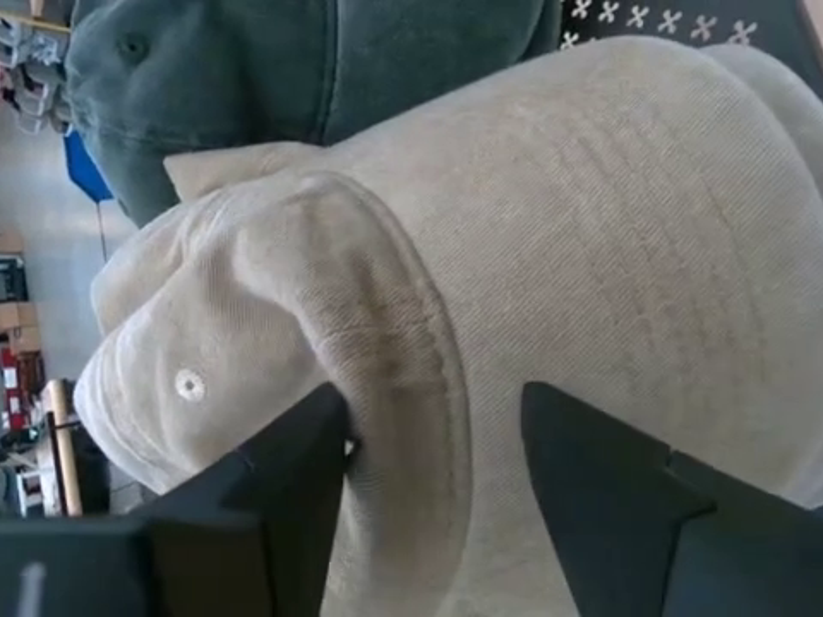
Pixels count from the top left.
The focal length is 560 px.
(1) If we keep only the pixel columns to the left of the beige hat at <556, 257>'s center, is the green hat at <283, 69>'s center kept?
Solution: yes
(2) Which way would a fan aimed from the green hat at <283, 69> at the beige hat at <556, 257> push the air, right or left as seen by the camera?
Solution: right
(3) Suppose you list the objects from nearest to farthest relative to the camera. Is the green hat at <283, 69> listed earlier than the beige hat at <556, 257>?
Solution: no
